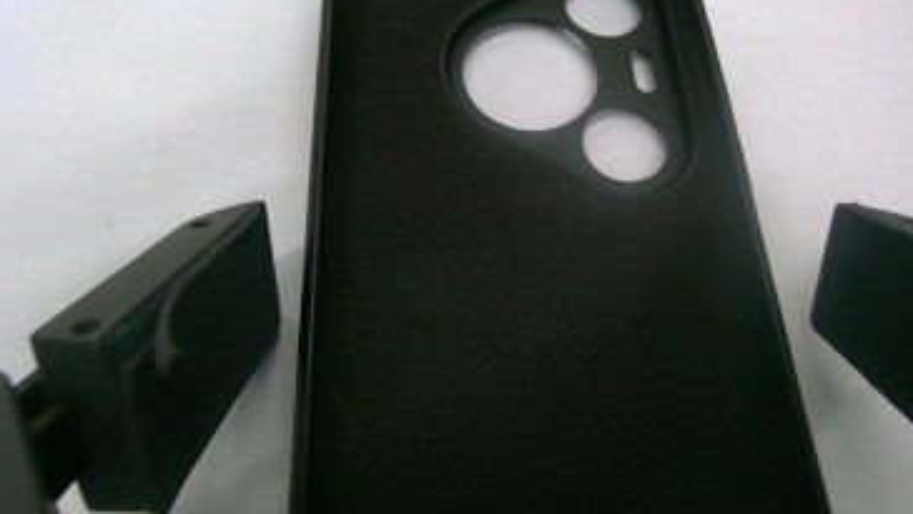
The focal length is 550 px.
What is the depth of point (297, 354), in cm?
9.3
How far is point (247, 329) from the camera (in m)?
0.076
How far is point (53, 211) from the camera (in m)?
0.103
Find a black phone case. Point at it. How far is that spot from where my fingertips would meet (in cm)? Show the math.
Where the fingertips would meet: pixel (535, 223), depth ~ 11.2 cm
Black phone case: pixel (545, 264), depth ~ 10.1 cm
Ahead = object depth - fingertip depth = 10.1 - 11.2 = -1.1 cm
Right of the fingertips ~ 0.1 cm
Down from the fingertips ~ 0.7 cm
Straight-line distance = sqrt(ahead**2 + right**2 + down**2) = sqrt((-1.1)**2 + 0.1**2 + 0.7**2) = 1.3 cm
